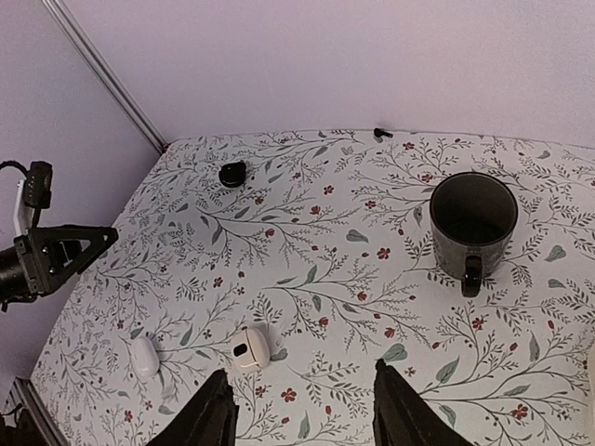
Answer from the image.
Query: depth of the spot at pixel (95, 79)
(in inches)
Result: 24.4 inches.
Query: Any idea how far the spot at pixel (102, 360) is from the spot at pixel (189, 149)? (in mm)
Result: 506 millimetres.
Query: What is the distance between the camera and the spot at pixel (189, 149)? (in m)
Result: 0.722 metres.
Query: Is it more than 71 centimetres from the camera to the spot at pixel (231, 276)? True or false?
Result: False.
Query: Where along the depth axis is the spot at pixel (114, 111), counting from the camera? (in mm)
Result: 687 millimetres.
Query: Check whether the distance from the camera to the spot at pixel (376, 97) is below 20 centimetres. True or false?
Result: False.
